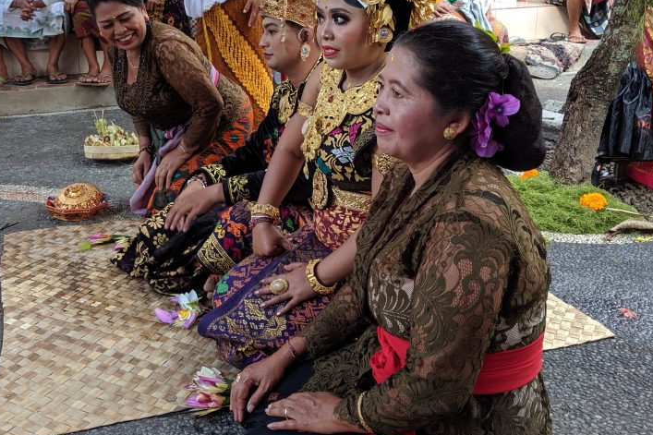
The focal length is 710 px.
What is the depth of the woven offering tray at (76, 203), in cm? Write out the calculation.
Endpoints: (45, 207), (106, 196)
Physical size ≈ 30.7 cm
Size in pixels = √((106 − 45)² + (207 − 196)²) = 62 px
Depth = focal length × physical size / size in pixels = 710 × 30.7 / 62 = 351.6 cm
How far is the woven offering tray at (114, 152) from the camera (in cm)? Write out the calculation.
Endpoints: (83, 153), (138, 152)
Physical size ≈ 34.2 cm
Size in pixels = √((138 − 83)² + (153 − 152)²) = 55 px
Depth = focal length × physical size / size in pixels = 710 × 34.2 / 55 = 441.5 cm
